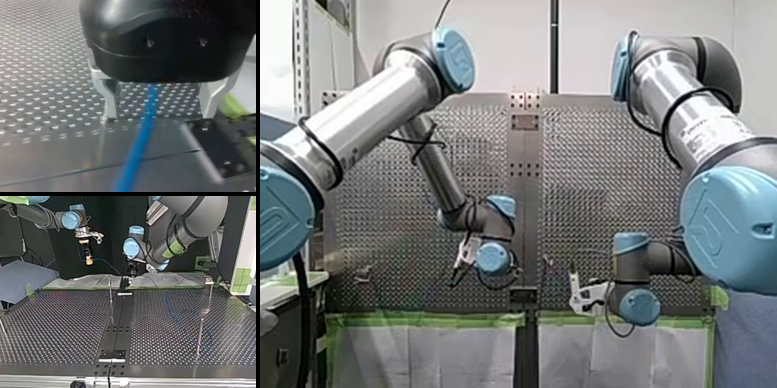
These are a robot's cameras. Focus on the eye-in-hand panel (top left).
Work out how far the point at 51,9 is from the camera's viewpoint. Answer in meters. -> 0.640 metres.
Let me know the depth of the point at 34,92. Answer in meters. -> 0.364 metres.
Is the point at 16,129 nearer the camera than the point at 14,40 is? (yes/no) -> Yes.
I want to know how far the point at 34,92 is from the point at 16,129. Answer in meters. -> 0.079 metres.
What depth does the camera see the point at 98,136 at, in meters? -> 0.310 metres.
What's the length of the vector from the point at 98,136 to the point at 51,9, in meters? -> 0.455 metres.
